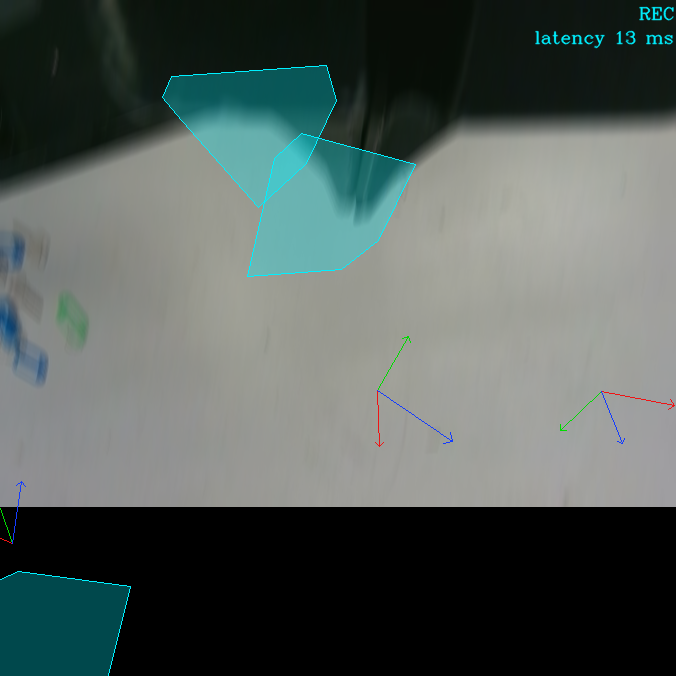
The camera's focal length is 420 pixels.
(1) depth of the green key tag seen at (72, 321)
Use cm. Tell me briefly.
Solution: Depth: 46.8 cm.
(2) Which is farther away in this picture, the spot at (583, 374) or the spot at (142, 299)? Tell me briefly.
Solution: That would be the spot at (142, 299).
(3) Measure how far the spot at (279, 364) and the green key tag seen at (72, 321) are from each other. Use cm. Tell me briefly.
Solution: Straight line: 25.2 cm.
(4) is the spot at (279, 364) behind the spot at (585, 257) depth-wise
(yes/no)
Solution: yes
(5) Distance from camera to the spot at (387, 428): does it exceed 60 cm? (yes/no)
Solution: no
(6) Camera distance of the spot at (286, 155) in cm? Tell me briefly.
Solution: Somewhere near 37.6 cm.
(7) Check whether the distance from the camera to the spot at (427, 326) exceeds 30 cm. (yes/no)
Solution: yes
